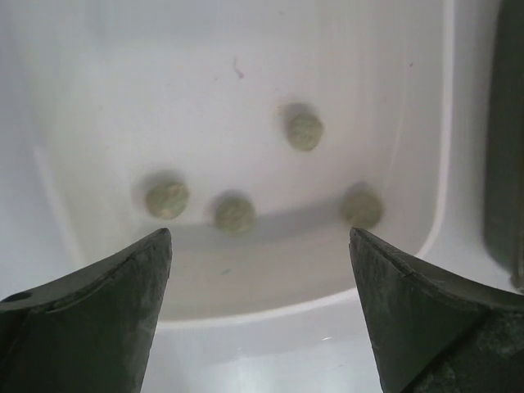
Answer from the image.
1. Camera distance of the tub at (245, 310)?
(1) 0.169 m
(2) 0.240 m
(2)
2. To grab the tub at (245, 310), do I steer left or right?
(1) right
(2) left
(2)
